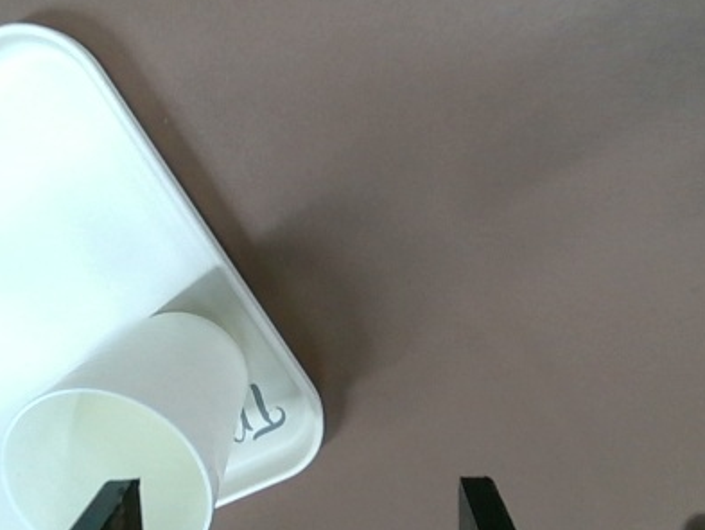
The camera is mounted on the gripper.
What move in the plane normal to the approach direction makes the tool tip face the tray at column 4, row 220 head-on? A rough figure will do. Reply in plain English. It needs 132 millimetres to the left and 57 millimetres up.
how far till the fingertips are even with the tray
A rough figure will do. Reply in plain English. 137 millimetres forward.
